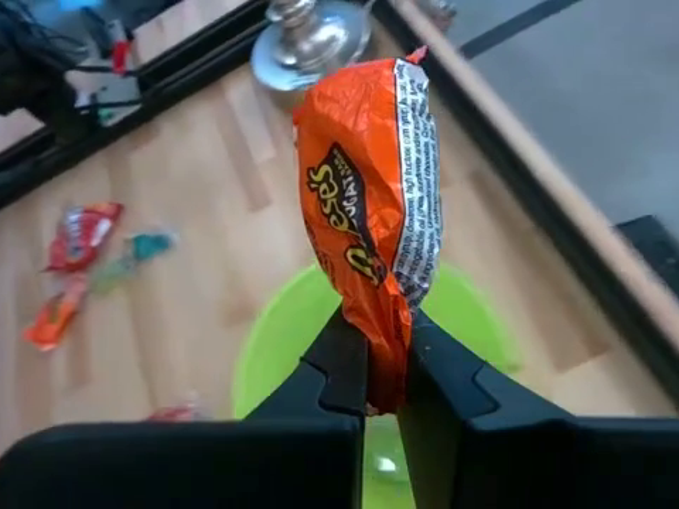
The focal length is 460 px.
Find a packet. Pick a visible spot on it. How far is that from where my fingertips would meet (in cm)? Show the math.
Where the fingertips would meet: pixel (391, 330), depth ≈ 10.9 cm
Packet: pixel (371, 225), depth ≈ 8.6 cm
Forward = object depth - fingertip depth = 8.6 - 10.9 = -2.3 cm
Right of the fingertips ≈ -0.6 cm
Down from the fingertips ≈ -2.3 cm
Total distance = √(forward² + right² + down²) = √((-2.3)² + (-0.6)² + (-2.3)²) = 3.3 cm
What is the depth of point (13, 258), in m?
0.525
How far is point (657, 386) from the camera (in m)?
0.287
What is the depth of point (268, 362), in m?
0.270
